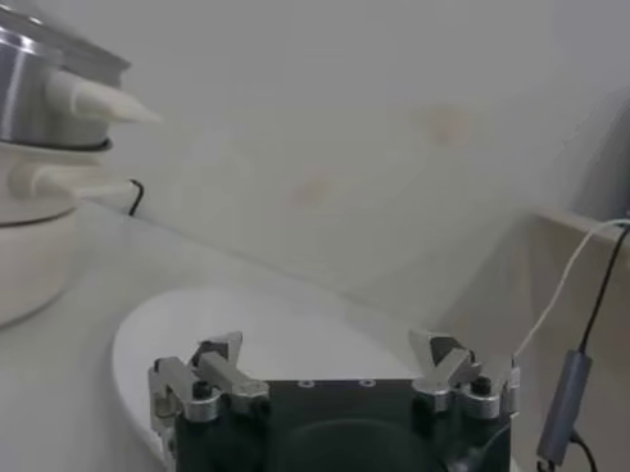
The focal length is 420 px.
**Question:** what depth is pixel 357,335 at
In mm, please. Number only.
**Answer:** 515

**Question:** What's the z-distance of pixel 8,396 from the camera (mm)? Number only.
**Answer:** 262

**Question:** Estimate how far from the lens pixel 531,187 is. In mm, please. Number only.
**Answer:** 693

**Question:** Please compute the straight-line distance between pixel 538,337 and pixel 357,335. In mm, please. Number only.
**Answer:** 384

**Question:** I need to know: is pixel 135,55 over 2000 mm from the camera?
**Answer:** No.

